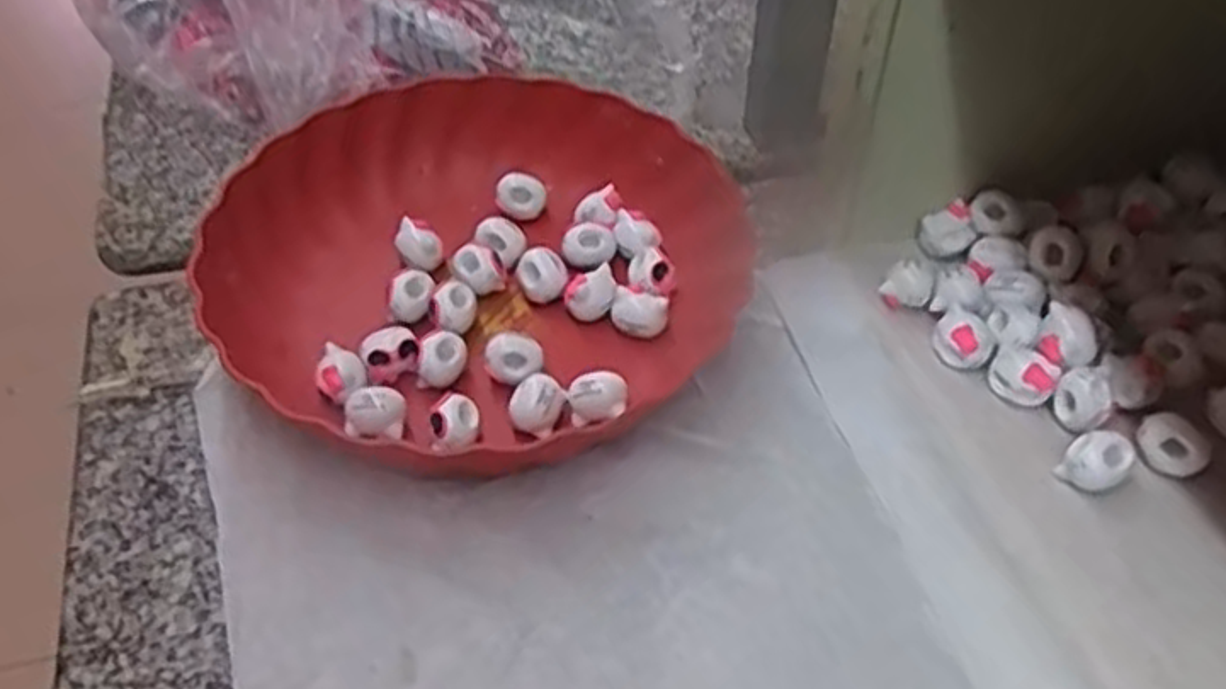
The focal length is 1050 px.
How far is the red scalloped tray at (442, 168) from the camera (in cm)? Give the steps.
Edge pixels: (186, 272), (750, 272)
Actual span ≈ 26.9 cm
Apparent span = 750 − 186 = 564 px
Distance from the camera = focal length × actual span / apparent span = 1050 × 26.9 / 564 = 50.1 cm
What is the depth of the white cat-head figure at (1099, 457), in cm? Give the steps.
Edge pixels: (1117, 431), (1078, 490)
Actual span ≈ 2.7 cm
Apparent span = √((1117 − 1078)² + (490 − 431)²) = 71 px
Distance from the camera = focal length × actual span / apparent span = 1050 × 2.7 / 71 = 39.9 cm
